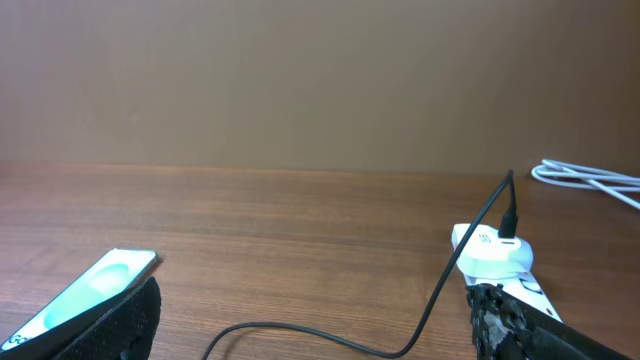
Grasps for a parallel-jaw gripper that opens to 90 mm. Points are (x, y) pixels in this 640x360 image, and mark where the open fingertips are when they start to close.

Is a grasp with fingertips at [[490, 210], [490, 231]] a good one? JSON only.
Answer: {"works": false, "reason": "too_narrow"}

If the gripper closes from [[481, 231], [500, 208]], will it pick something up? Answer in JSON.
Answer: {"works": false, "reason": "too_narrow"}

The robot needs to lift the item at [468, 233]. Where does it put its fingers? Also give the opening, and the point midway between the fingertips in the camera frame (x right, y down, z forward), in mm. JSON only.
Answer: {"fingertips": [[471, 207], [518, 222]], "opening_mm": 40, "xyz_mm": [162, 32, 296]}

